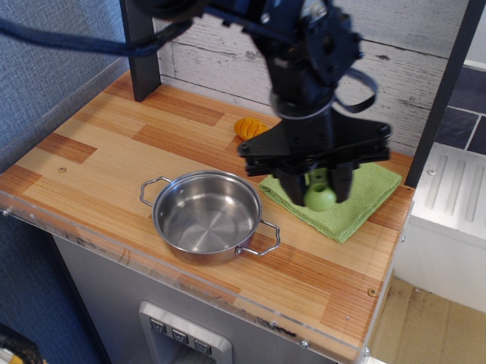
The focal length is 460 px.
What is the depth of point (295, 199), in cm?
35.0
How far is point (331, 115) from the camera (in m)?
0.320
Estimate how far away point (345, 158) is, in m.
0.314
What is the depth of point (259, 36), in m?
0.255
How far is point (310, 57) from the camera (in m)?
0.231
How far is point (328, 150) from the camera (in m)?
0.304
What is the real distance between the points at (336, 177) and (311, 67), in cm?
10.1
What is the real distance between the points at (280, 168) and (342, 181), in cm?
4.5
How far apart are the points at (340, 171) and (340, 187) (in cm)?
2.1
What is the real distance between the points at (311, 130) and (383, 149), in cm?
6.0
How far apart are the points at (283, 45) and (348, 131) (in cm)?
8.4
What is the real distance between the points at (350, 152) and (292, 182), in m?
0.046
